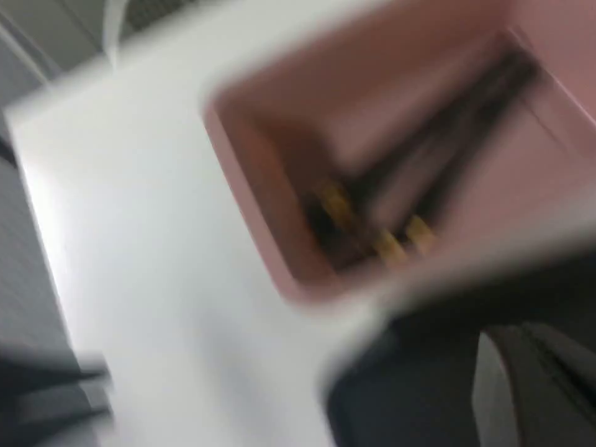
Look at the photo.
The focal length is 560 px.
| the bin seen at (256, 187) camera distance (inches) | 18 |
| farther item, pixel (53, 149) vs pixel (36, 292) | pixel (36, 292) |
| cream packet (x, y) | Not in frame. |
